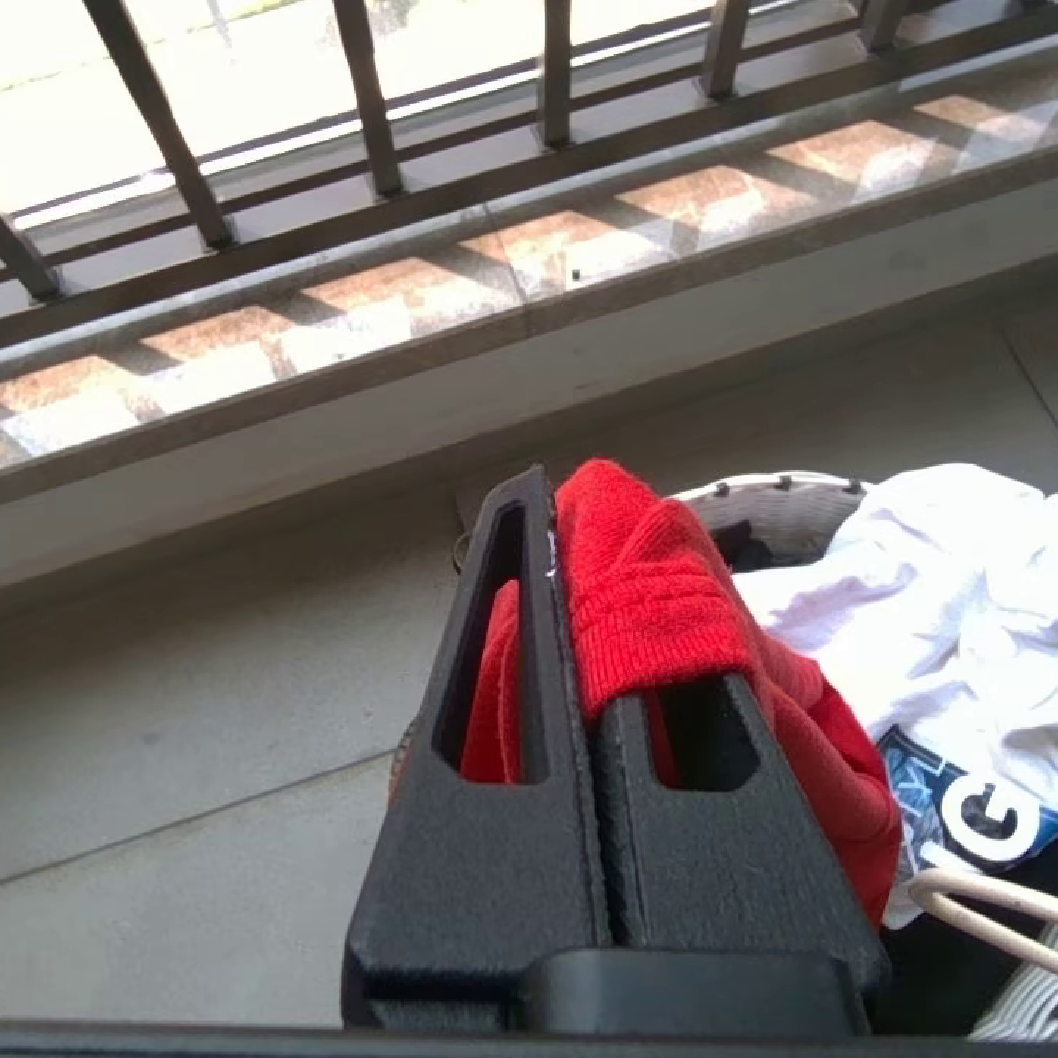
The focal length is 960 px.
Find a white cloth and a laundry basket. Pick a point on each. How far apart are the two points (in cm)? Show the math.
White cloth: at (945, 597), depth ~ 53.5 cm
Laundry basket: at (789, 504), depth ~ 59.2 cm
Difference in the image plane ~ 8.8 cm
Depth difference = 59.2 - 53.5 = 5.7 cm
Total distance = sqrt(difference in the image plane**2 + depth difference**2) = sqrt(8.8**2 + 5.7**2) = 10.5 cm
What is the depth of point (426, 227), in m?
0.717
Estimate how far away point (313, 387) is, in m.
0.702
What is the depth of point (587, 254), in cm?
70.5
